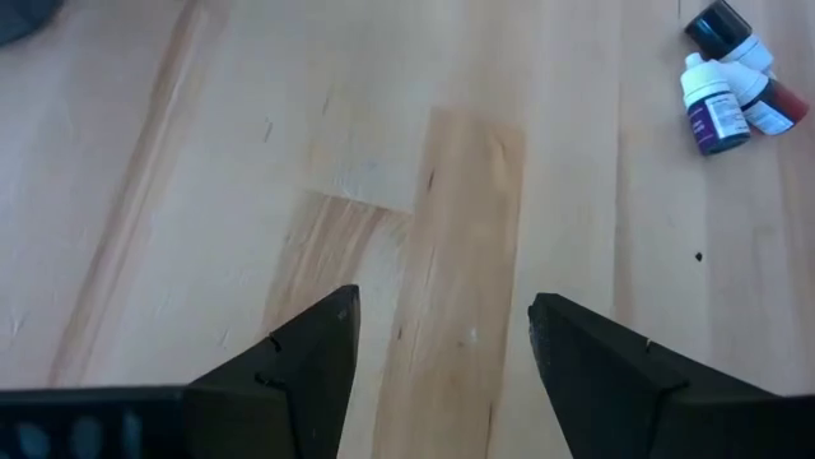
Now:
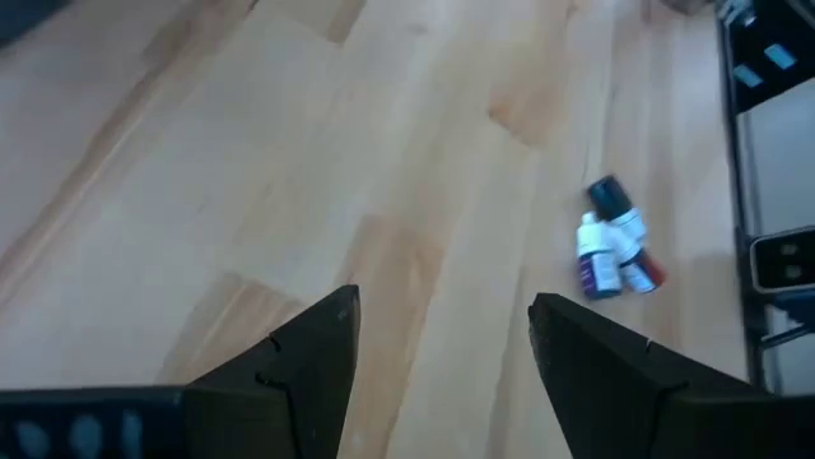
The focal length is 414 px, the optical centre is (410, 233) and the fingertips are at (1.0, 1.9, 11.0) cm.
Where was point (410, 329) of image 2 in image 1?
[505, 219]
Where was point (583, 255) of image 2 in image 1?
[693, 104]
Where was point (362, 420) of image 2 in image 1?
[474, 316]
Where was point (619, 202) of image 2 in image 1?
[732, 30]
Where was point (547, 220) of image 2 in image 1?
[642, 75]
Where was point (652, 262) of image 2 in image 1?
[785, 95]
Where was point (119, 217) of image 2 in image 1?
[196, 158]
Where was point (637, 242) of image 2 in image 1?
[763, 75]
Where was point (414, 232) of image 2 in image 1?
[488, 117]
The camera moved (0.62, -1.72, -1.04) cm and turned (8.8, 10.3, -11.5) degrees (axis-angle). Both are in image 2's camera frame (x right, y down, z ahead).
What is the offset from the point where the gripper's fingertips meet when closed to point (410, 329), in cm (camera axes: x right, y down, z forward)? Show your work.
Same point in image 1: (505, 219)
Lens distortion: small
With the camera's turn undone = (505, 219) rotated by (-8.8, -10.3, 11.5) degrees = (424, 294)
Shift in y = 294 - 329 = -35 px
Pixels from centre = 294 - 233 = 61 px
Depth = (focal length * move down - pixels from centre * move ahead) / shift = (414 * (-1.72) - 61 * (-1.04)) / (-35) = (-712.08 - (-63.44)) / (-35) = -648.64 / (-35) = 18.5 cm
Right of the camera = (x - centre x) * depth / focal length = (410 - 410) * 18.5 / 414 = 0.0 cm
Down from the camera = (y - centre y) * depth / focal length = (329 - 233) * 18.5 / 414 = 4.3 cm
Offset = (right, down, depth) - fingertips = (0.0, 4.3, 18.5) - (1.0, 1.9, 11.0) = (-1.0, 2.4, 7.5) cm
Between the fingers? no
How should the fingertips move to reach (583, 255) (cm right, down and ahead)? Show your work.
Same point in image 1: (693, 104)
Lens distortion: small
With the camera's turn undone = (693, 104) rotated by (-8.8, -10.3, 11.5) degrees = (601, 224)
Shift in y = 224 - 255 = -31 px
Pixels from centre = 224 - 233 = -9 px
Depth = (focal length * move down - pixels from centre * move ahead) / shift = (414 * (-1.72) - (-9) * (-1.04)) / (-31) = (-712.08 - 9.36) / (-31) = -721.44 / (-31) = 23.3 cm
Right of the camera = (x - centre x) * depth / focal length = (583 - 410) * 23.3 / 414 = 9.7 cm
Down from the camera = (y - centre y) * depth / focal length = (255 - 233) * 23.3 / 414 = 1.2 cm
Offset = (right, down, depth) - fingertips = (9.7, 1.2, 23.3) - (1.0, 1.9, 11.0) = (8.7, -0.7, 12.3) cm
Between the fingers? no
